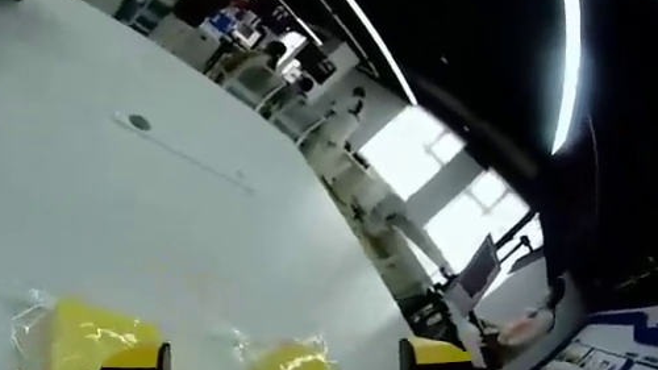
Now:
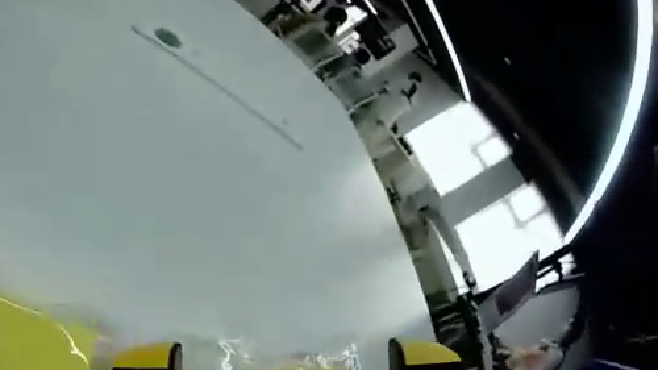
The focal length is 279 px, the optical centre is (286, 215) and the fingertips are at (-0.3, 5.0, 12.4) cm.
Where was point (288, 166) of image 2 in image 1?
[250, 211]
